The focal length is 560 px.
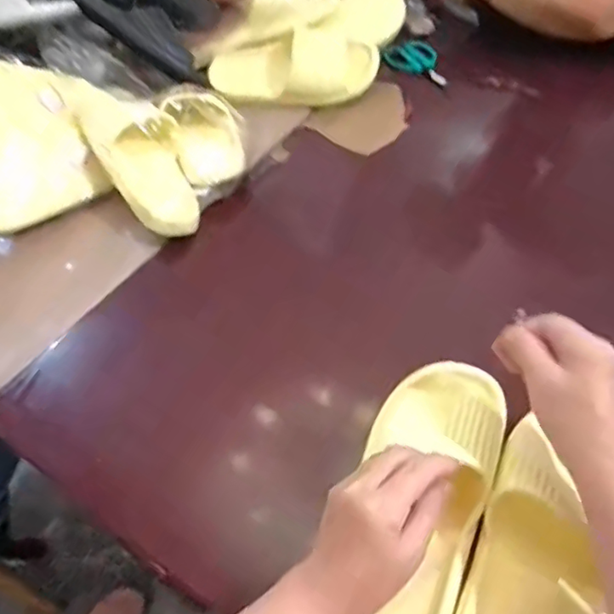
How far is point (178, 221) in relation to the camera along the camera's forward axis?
0.678 meters

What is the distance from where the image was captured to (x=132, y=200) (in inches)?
27.48

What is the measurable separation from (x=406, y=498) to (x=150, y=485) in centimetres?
101.8

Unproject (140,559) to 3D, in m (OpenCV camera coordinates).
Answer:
(-0.358, 0.545, 1.208)

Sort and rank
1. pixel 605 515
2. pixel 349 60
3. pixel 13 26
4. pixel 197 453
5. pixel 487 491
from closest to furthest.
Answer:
pixel 605 515
pixel 487 491
pixel 13 26
pixel 349 60
pixel 197 453

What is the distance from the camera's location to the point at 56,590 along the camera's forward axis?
117.9 cm

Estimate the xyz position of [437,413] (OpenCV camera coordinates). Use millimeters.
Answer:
(112, 92, 483)

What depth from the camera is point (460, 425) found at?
1.544 feet

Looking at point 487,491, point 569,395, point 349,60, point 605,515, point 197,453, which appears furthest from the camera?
point 197,453

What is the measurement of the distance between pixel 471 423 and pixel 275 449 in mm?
1012

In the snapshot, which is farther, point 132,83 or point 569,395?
point 132,83

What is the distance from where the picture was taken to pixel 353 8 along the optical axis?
926mm

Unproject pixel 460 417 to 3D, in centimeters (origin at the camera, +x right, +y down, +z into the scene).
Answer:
(13.1, 9.5, 48.0)

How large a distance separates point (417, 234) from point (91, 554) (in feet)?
3.192

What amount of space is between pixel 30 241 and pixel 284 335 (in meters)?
0.672

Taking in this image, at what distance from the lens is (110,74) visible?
0.855 metres

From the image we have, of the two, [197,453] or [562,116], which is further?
[197,453]

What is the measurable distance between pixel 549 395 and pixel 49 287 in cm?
62.4

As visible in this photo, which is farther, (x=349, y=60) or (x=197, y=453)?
(x=197, y=453)

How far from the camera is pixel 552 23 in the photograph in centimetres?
92.8

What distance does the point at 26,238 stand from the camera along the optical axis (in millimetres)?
718

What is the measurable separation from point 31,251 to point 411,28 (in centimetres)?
77.0

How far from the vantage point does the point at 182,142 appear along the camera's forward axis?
73.6cm
